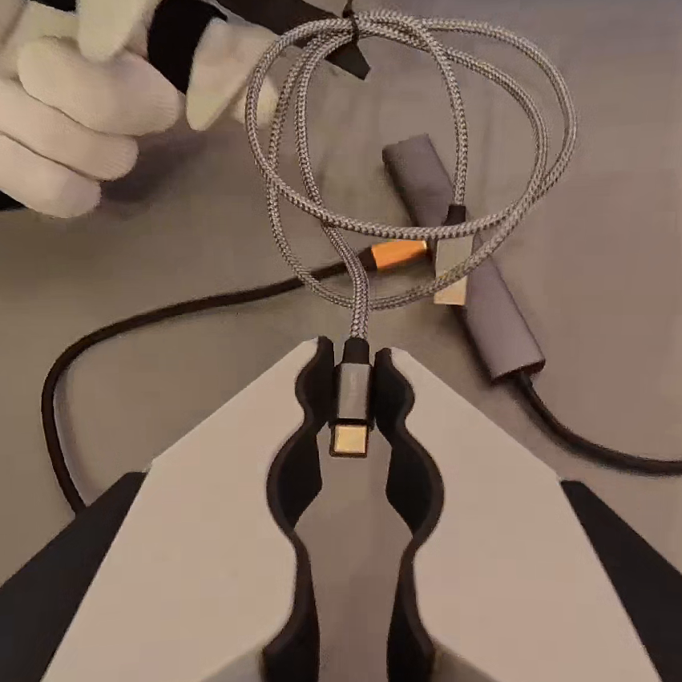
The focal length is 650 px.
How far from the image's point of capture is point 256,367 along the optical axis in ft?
0.835

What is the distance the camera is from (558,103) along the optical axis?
0.297 m

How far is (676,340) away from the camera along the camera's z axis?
23.2 centimetres

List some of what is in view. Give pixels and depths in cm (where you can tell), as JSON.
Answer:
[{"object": "braided usb-c cable", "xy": [417, 115]}, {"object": "grey table", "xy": [667, 81], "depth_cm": 29.7}, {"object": "orange-collared plug", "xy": [397, 254]}, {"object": "grey hub", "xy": [506, 322], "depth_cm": 23.7}, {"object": "dark tie", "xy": [347, 18]}]

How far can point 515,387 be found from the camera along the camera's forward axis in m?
0.232

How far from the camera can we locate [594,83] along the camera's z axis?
11.95 inches

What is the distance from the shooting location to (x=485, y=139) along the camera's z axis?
0.297 metres

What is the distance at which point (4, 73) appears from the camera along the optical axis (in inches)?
9.97
